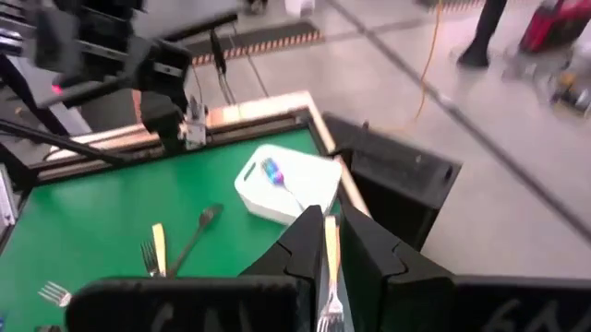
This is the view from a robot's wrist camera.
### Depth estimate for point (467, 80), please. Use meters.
~2.436m.

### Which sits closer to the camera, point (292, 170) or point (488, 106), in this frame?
Point (292, 170).

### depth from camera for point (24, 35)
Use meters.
~0.281m.

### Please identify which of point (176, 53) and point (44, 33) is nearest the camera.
Point (44, 33).

